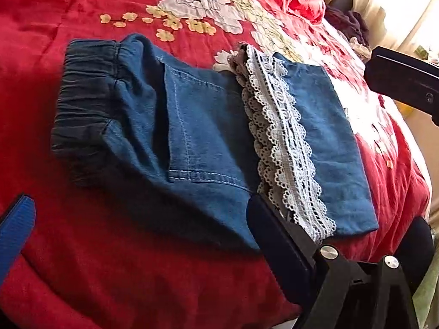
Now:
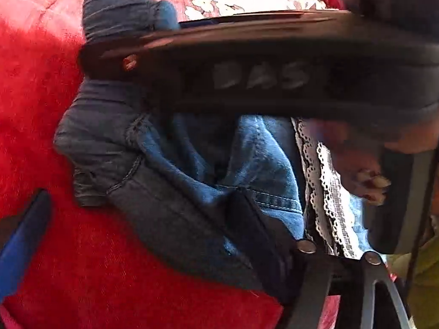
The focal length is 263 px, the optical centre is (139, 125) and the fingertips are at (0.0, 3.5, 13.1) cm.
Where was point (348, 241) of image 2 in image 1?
[300, 207]
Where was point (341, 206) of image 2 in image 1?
[295, 178]
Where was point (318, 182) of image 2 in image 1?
[270, 159]
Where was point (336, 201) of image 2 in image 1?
[288, 174]
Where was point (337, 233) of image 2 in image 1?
[287, 201]
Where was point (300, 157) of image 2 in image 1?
[253, 141]
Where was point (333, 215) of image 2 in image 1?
[284, 186]
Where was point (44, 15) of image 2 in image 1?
[42, 59]
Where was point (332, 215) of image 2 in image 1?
[283, 186]
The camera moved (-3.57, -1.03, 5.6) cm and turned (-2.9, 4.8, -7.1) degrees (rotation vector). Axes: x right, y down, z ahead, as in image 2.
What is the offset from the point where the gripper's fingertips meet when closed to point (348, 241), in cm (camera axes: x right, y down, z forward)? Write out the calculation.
In image 1: (300, 207)
Lens distortion: too large to triangulate
Estimated depth: about 12.0 cm
Right of the camera: about 13.9 cm
Down from the camera: about 7.7 cm
From the fingertips = (right, down, depth) - fingertips = (13.9, 7.7, 12.0) - (0.0, 3.5, 13.1) = (13.9, 4.2, -1.1) cm
Between the fingers? no
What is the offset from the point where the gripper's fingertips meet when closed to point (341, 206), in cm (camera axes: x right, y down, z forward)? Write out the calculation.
In image 1: (295, 178)
Lens distortion: too large to triangulate
Estimated depth: about 13.4 cm
Right of the camera: about 13.9 cm
Down from the camera: about 5.5 cm
From the fingertips = (right, down, depth) - fingertips = (13.9, 5.5, 13.4) - (0.0, 3.5, 13.1) = (13.9, 2.0, 0.3) cm
Between the fingers? no
